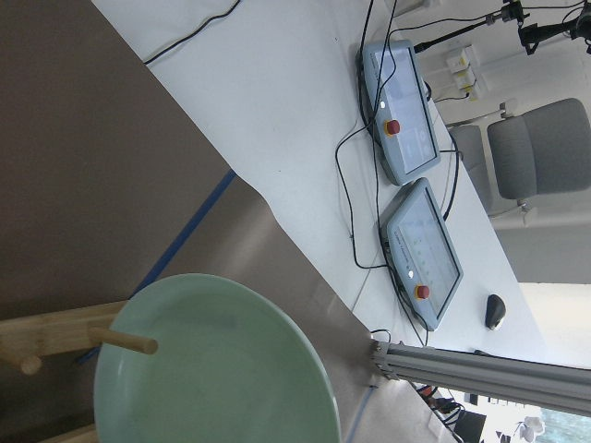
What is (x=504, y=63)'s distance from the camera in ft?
7.180

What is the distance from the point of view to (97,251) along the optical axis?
0.385m

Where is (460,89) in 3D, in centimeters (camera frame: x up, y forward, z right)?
(73.8, 235.9, 90.3)

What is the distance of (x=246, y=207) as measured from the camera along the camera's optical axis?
50.6 centimetres

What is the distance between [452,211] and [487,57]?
1458mm

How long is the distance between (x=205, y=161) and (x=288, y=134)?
0.275 metres

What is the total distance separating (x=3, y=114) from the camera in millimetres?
341

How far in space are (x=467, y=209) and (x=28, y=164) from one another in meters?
1.125

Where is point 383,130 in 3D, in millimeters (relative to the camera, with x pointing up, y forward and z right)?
(190, 874, 178)

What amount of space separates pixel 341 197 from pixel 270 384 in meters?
0.576

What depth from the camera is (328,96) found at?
806 mm

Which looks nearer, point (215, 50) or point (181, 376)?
point (181, 376)

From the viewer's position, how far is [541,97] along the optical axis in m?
2.232

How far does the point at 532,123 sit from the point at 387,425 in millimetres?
1887

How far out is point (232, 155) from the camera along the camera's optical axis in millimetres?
633

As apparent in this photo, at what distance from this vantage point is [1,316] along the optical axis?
329 mm

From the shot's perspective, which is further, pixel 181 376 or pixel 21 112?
pixel 21 112

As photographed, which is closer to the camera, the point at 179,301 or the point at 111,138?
the point at 179,301

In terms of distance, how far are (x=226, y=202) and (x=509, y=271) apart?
49.27 inches

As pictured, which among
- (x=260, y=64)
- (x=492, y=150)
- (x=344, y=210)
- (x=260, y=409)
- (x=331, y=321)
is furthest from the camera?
(x=492, y=150)

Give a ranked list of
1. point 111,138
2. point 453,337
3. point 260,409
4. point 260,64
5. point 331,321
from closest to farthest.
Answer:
point 260,409 < point 111,138 < point 331,321 < point 260,64 < point 453,337

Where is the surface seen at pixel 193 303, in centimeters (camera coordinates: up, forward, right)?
(-5.3, 28.7, -6.8)

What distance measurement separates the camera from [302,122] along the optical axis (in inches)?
29.49
